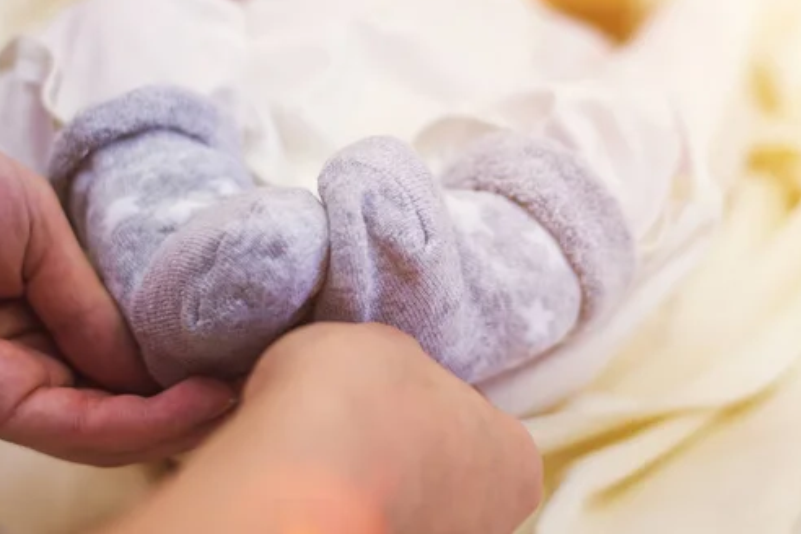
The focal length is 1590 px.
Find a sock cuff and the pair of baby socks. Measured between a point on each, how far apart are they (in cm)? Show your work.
Sock cuff: pixel (559, 210), depth ~ 42.0 cm
Pair of baby socks: pixel (334, 248), depth ~ 36.9 cm
Offset in the image plane ~ 5.8 cm
Depth offset = 42.0 - 36.9 = 5.1 cm
Total distance = sqrt(offset in the image plane**2 + depth offset**2) = sqrt(5.8**2 + 5.1**2) = 7.7 cm
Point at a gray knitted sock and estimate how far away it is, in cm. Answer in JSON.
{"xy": [472, 248], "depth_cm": 40.1}
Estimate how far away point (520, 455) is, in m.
0.373
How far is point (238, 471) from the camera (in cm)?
32.4
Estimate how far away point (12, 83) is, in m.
0.487
